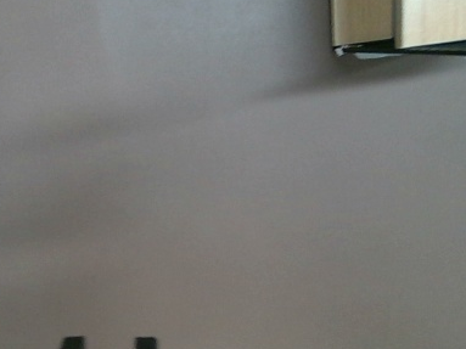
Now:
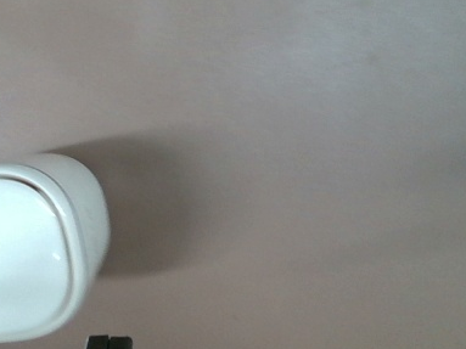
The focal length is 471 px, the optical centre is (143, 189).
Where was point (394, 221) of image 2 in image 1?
[114, 109]
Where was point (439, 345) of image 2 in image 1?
[152, 208]
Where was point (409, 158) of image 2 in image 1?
[122, 58]
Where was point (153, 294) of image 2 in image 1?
out of view
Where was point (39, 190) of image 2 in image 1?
out of view
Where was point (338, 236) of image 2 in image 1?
[73, 120]
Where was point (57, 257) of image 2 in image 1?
out of view
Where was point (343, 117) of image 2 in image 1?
[71, 22]
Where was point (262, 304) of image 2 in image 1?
[18, 175]
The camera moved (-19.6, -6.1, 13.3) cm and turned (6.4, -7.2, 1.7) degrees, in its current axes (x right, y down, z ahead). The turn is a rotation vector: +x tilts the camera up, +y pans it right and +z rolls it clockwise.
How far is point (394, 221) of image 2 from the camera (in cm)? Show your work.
Same point in image 1: (114, 109)
Lens distortion: small
Without the rotation = (114, 109) rotated by (-6.4, 7.2, -1.7) degrees = (172, 162)
Parallax in x = 172 - 394 = -222 px
Pixels from centre = 172 - 143 = 29 px
Depth = (focal length * move right - pixels from centre * move ahead) / parallax = (471 * (-19.6) - 29 * 13.3) / (-222) = (-9231.6 - 385.7) / (-222) = -9617.3 / (-222) = 43.3 cm
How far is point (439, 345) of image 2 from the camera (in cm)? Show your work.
Same point in image 1: (152, 208)
Lens distortion: too large to triangulate
Depth ≈ 44.1 cm
